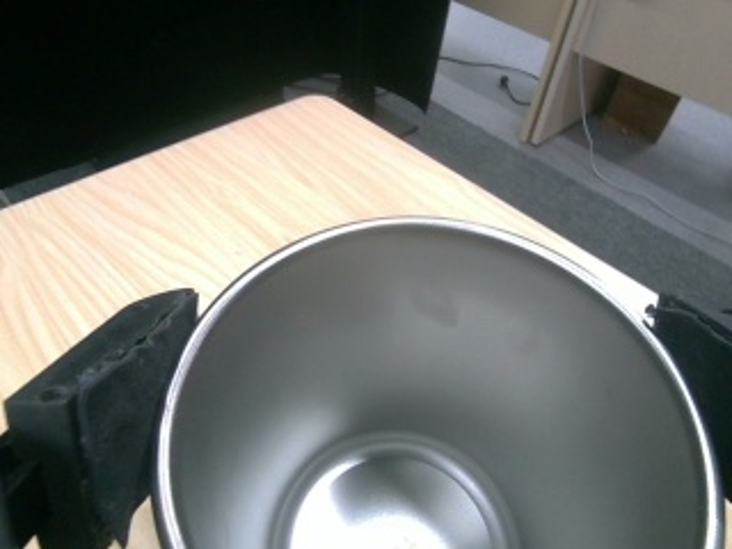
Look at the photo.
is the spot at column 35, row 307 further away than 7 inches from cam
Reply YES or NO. YES
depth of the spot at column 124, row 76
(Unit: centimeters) 81.6 centimeters
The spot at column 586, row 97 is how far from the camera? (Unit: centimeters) 166.6 centimeters
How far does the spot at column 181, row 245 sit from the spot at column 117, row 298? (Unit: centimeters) 5.9 centimeters
